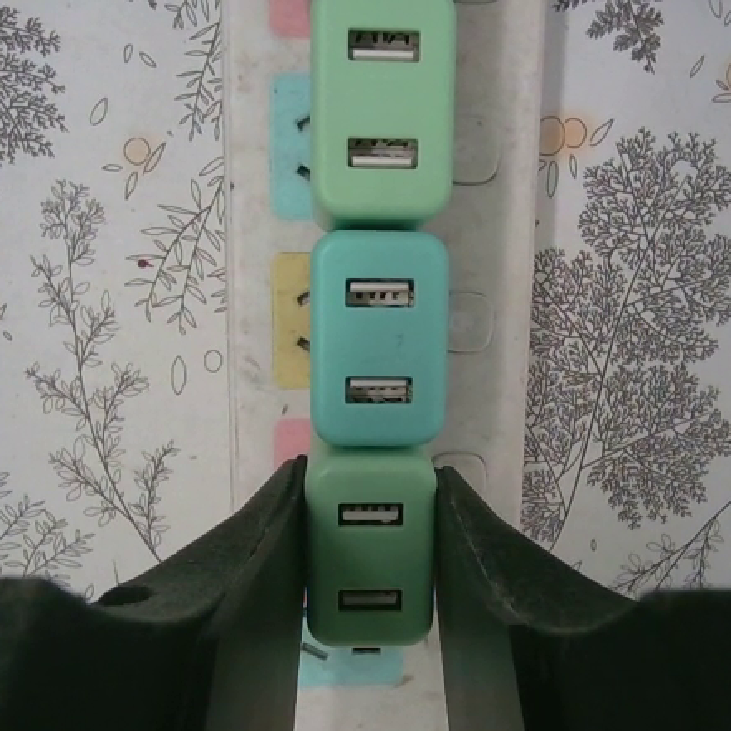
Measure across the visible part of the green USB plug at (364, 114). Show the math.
Actual size ≈ 2.5 cm
Edges: (312, 114), (453, 114)
Apparent size = 453 - 312 = 141 px
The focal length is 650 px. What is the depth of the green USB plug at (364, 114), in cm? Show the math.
Distance = focal length · actual size / apparent size = 650 · 2.5 / 141 = 11.5 cm
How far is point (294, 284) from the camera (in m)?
0.161
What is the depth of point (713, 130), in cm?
19.1
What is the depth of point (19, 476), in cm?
19.6
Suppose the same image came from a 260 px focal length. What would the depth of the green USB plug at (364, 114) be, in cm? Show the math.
Distance = focal length · actual size / apparent size = 260 · 2.5 / 141 = 4.6 cm
